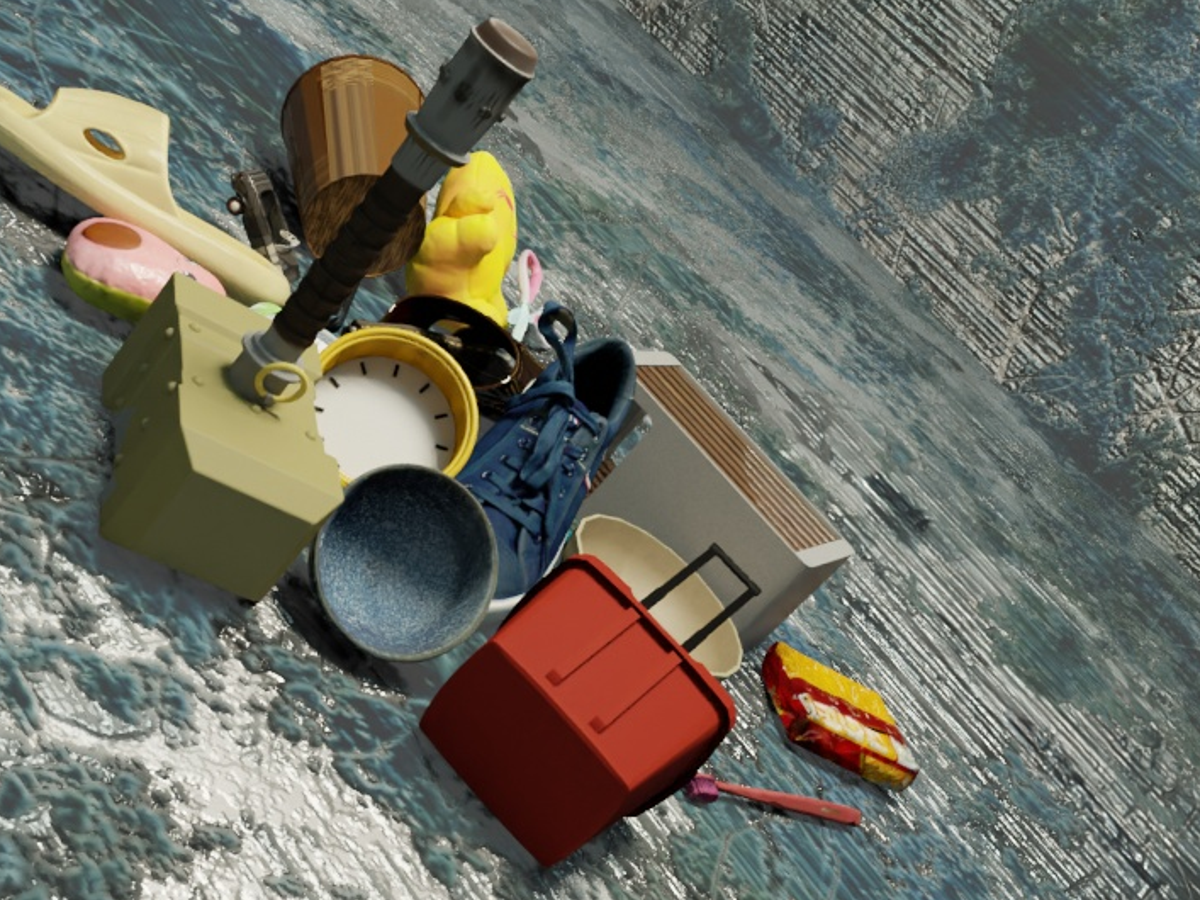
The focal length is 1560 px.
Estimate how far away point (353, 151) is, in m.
1.252
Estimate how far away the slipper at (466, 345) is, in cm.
122.9
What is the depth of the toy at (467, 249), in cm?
139.0
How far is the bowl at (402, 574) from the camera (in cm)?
91.7
